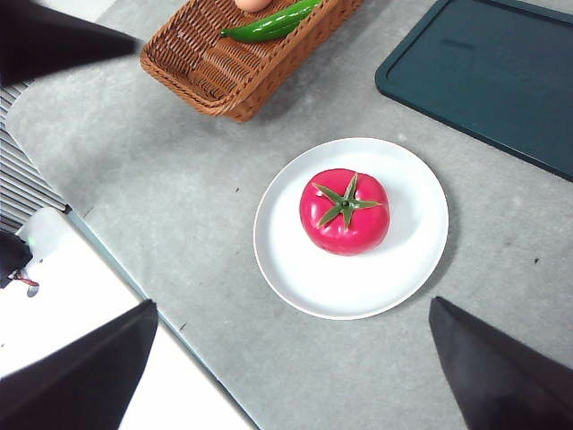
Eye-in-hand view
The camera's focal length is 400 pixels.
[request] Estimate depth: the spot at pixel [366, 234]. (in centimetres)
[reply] 33.4 centimetres
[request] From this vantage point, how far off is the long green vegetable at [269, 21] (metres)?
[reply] 0.503 metres
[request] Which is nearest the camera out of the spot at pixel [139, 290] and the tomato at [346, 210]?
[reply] the tomato at [346, 210]
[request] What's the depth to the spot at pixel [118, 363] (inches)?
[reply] 3.9 inches
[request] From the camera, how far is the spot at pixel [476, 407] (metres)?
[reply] 0.097 metres
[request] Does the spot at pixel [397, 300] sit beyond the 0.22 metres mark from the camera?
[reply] yes
